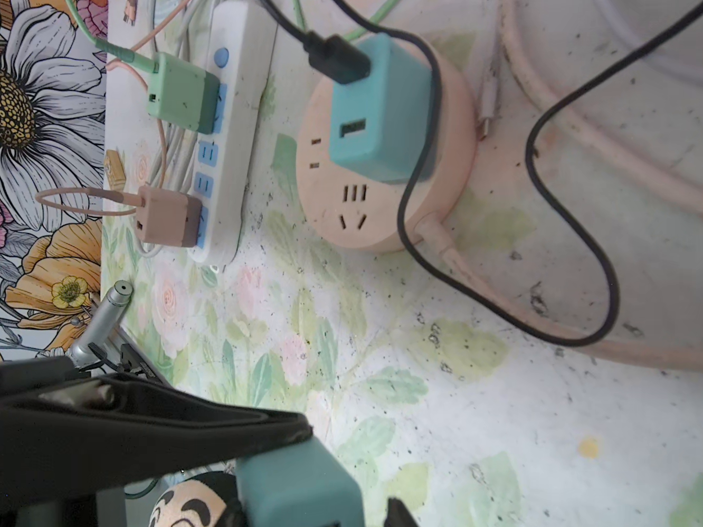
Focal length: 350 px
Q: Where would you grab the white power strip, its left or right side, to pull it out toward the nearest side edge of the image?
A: left
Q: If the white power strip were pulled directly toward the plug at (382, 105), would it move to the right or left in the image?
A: right
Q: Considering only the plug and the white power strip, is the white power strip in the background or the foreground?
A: the background
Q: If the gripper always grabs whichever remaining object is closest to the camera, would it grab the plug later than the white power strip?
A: no
